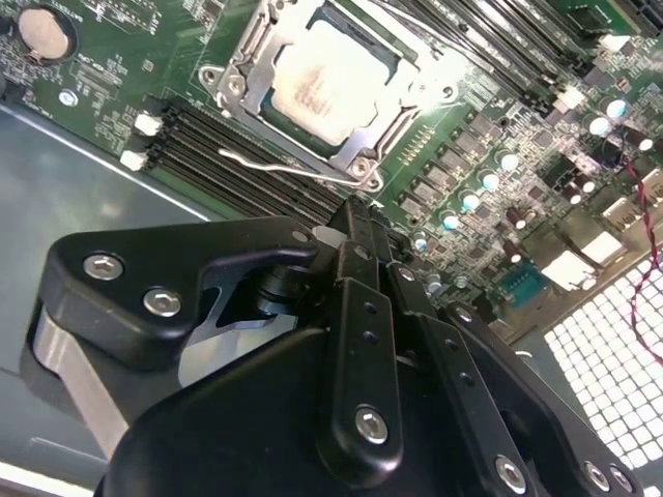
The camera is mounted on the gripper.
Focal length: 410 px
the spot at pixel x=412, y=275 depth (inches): 5.0
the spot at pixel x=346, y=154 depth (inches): 7.8
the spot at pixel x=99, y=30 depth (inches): 7.0
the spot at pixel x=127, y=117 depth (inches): 7.8
